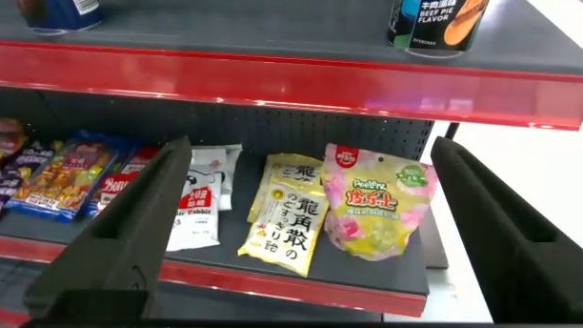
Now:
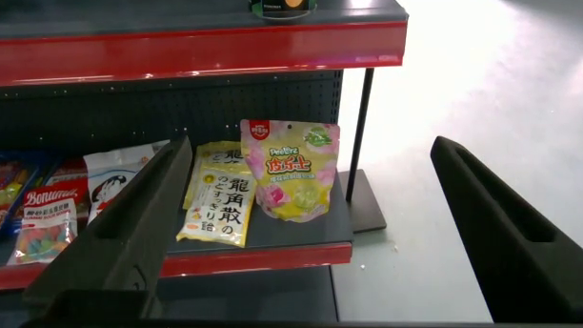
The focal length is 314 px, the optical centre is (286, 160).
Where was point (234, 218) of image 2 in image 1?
[300, 243]
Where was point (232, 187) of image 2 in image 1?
[301, 207]
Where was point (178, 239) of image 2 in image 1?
[239, 254]
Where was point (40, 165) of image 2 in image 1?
[120, 151]
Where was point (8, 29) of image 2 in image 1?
[129, 37]
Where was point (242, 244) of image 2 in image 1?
[304, 273]
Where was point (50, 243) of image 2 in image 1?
hidden
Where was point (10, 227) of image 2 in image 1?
[87, 208]
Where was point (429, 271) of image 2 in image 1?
out of view
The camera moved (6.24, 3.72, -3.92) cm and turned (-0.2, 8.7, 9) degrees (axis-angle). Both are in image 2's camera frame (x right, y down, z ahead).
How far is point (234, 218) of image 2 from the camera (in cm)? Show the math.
In image 1: (300, 243)
Lens distortion: small
Corrected for the turn = (300, 243) rotated by (0.2, -8.7, -9) degrees = (265, 242)
Parallax in x = 265 − 234 = 31 px
Pixels from centre = 265 − 286 = -21 px
Depth = (focal length × move right − pixels from centre × move ahead) / parallax = (314 × 6.24 − (-21) × (-3.92)) / 31 = (1959.36 − 82.32) / 31 = 1877.04 / 31 = 60.5 cm
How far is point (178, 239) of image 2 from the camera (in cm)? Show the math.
In image 1: (239, 254)
Lens distortion: small
Corrected for the turn = (239, 254) rotated by (0.2, -8.7, -9) degrees = (205, 266)
Parallax in x = 205 − 178 = 27 px
Pixels from centre = 205 − 286 = -81 px
Depth = (focal length × move right − pixels from centre × move ahead) / parallax = (314 × 6.24 − (-81) × (-3.92)) / 27 = (1959.36 − 317.52) / 27 = 1641.84 / 27 = 60.8 cm
